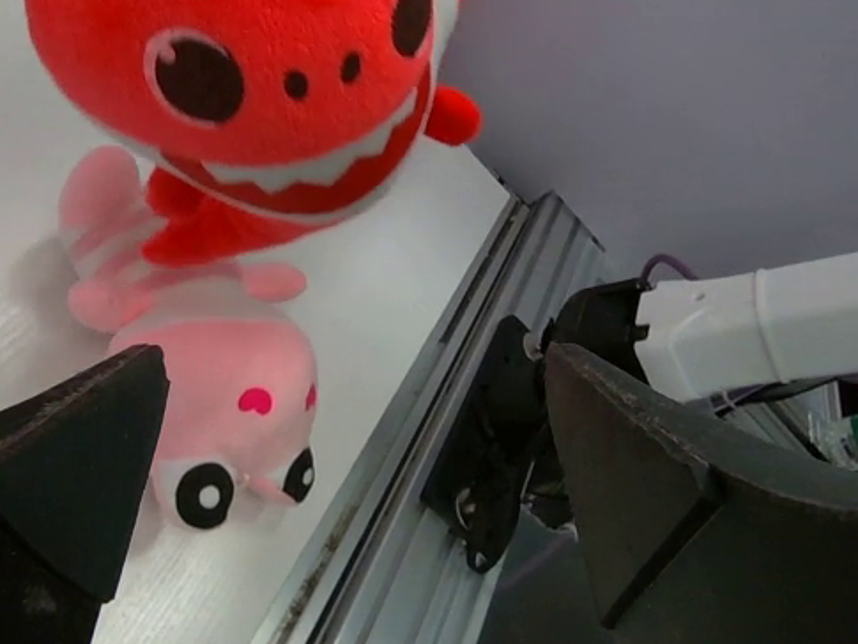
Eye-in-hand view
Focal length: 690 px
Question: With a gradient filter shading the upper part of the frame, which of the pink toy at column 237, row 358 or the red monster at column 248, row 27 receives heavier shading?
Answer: the red monster

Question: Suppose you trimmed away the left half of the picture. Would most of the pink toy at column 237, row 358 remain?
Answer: no

